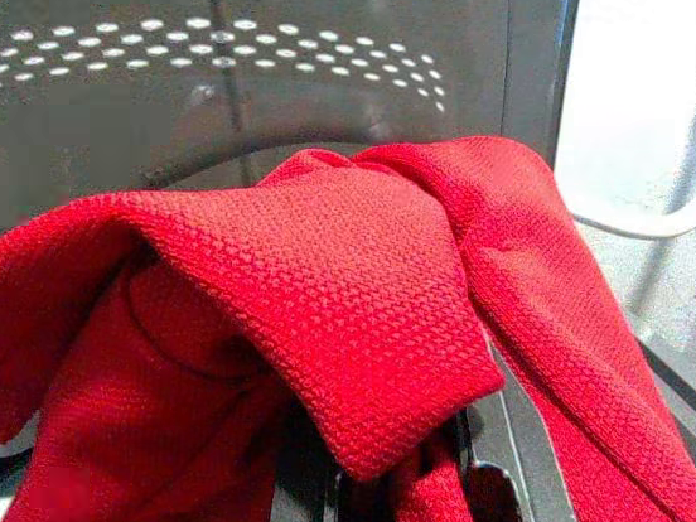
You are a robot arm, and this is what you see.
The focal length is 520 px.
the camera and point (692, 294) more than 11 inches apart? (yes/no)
Yes.
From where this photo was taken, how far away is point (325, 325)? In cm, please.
I'd say 6.1 centimeters.
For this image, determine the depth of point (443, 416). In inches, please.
That's 2.5 inches.
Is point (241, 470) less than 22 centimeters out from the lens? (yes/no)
Yes.
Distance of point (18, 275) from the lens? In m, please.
0.075 meters from the camera.
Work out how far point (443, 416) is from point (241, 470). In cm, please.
I'd say 4.5 centimeters.
